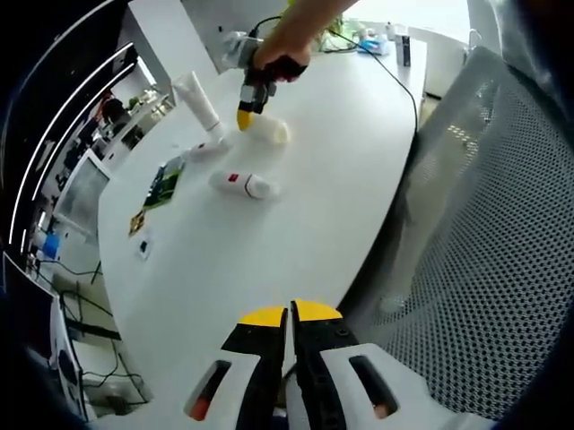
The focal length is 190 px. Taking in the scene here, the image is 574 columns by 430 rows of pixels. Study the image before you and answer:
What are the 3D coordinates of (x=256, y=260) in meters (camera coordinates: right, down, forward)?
(-0.043, 0.056, 0.228)

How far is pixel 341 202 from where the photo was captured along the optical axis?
0.777 ft

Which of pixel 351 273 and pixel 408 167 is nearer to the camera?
pixel 351 273

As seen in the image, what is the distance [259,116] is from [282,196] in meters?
0.180

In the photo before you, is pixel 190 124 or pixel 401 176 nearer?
pixel 401 176

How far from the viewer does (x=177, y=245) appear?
0.908 feet

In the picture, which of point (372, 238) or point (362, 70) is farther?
point (362, 70)

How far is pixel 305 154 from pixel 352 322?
0.822 ft

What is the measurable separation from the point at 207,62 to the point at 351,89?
2.872 m

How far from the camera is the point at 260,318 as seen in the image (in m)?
0.088

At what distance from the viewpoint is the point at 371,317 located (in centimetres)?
16.2

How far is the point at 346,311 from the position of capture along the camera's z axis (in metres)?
0.179

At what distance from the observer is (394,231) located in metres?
0.204

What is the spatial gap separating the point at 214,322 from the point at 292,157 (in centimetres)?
27.2

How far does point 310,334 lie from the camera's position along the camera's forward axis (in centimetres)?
7.3

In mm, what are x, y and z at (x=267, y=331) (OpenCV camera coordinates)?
(-11, 55, 78)

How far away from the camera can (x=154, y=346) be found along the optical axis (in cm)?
19.3
